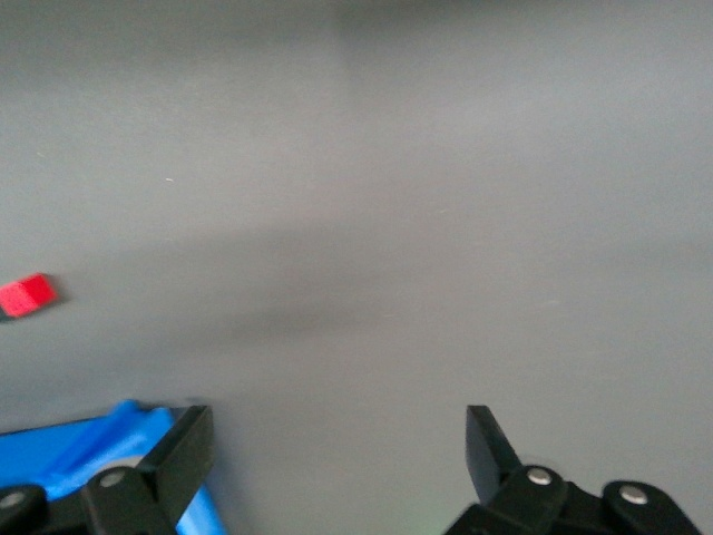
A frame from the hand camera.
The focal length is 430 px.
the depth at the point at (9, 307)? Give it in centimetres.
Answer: 51.4 cm
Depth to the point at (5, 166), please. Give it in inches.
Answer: 19.0 in
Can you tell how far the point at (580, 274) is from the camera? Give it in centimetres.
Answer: 47.9 cm
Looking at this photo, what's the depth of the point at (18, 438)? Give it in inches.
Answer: 23.3 in
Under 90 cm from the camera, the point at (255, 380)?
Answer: yes
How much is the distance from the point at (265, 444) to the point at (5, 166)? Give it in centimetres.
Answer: 46.0 cm
